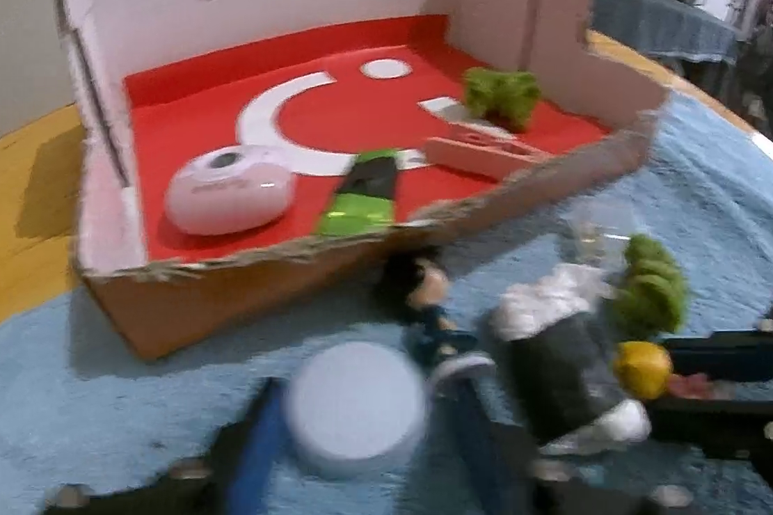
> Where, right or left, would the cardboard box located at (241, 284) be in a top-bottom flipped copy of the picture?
left
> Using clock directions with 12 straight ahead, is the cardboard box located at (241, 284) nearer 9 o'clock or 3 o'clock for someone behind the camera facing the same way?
9 o'clock
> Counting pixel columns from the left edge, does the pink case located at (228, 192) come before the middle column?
yes
